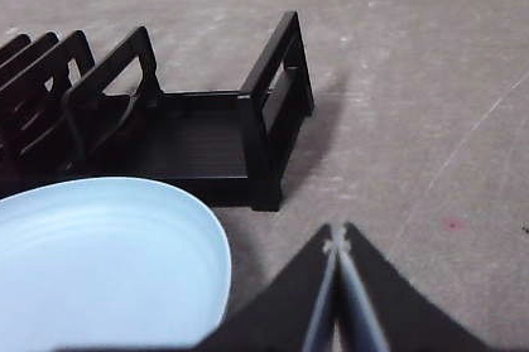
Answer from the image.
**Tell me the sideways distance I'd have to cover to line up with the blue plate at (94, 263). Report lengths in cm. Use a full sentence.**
I need to move sideways to line up with the blue plate at (94, 263), and the move is 13.6cm to the left.

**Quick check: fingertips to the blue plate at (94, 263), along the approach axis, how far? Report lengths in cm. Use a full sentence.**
The forward offset of the blue plate at (94, 263) from the gripper's fingertips along the approach axis is 15.6cm.

